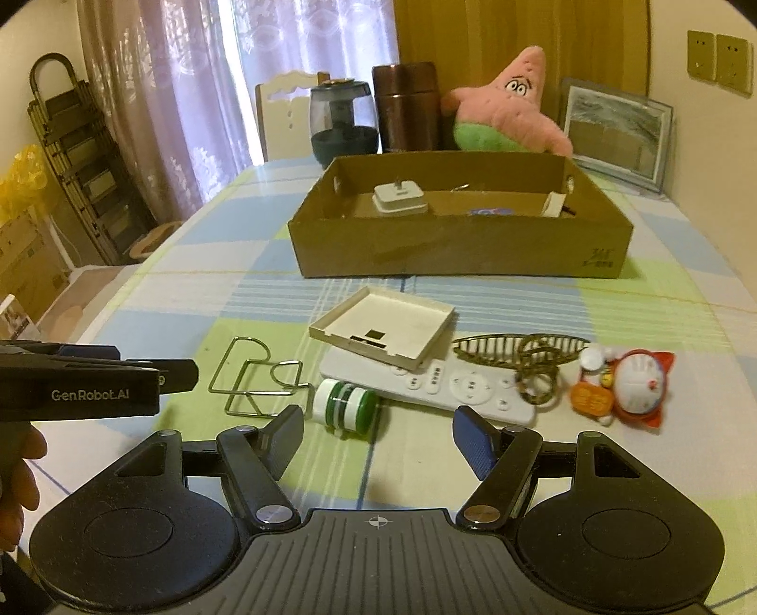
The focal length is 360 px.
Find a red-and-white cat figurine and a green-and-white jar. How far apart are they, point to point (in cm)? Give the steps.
Red-and-white cat figurine: pixel (624, 386), depth: about 18.2 cm
Green-and-white jar: pixel (347, 406), depth: about 20.9 cm
Offset across the image: about 17.3 cm
Depth offset = 20.9 - 18.2 = 2.7 cm
Distance = sqrt(offset across the image^2 + depth offset^2) = sqrt(17.3^2 + 2.7^2) = 17.5 cm
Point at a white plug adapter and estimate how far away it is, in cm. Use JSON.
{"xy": [400, 201], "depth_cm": 41.0}
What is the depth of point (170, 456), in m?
0.069
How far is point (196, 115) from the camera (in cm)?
134.7
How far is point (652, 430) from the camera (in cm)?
18.5
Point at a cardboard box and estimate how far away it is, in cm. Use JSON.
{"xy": [459, 250], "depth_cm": 31.2}
